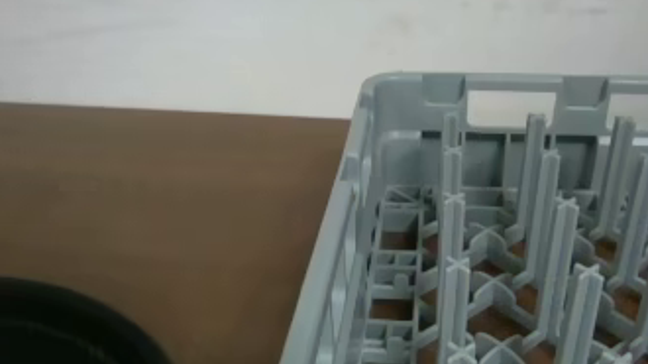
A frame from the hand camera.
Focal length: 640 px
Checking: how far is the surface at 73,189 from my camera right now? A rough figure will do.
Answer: Estimated at 54 cm.
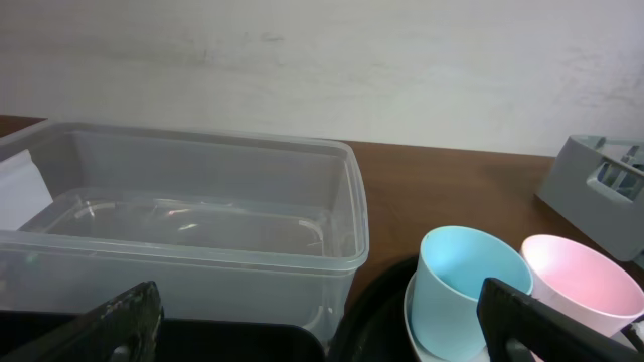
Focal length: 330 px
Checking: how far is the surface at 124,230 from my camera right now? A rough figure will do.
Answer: Estimated at 35 cm.
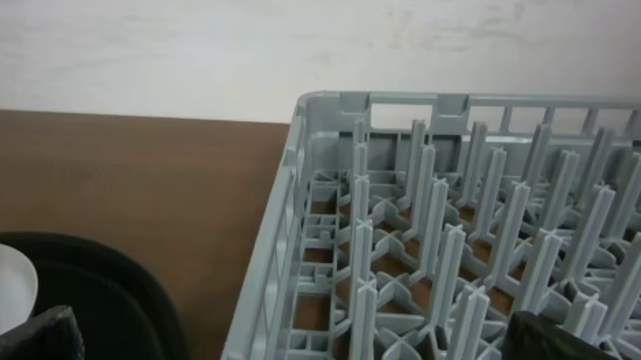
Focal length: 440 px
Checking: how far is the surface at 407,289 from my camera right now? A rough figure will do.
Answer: Estimated at 32 cm.
